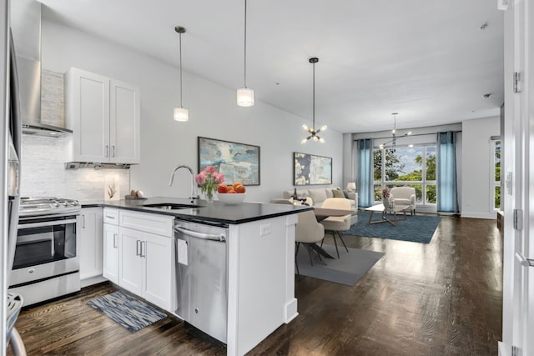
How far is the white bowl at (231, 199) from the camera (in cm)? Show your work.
Opposite edges: (217, 198), (245, 198)
True span ≈ 28.2 cm
Span in pixels = 245 - 217 = 28 px
Focal length ≈ 280 px
Distance = focal length * true span / span in pixels = 280 * 28.2 / 28 = 282.0 cm
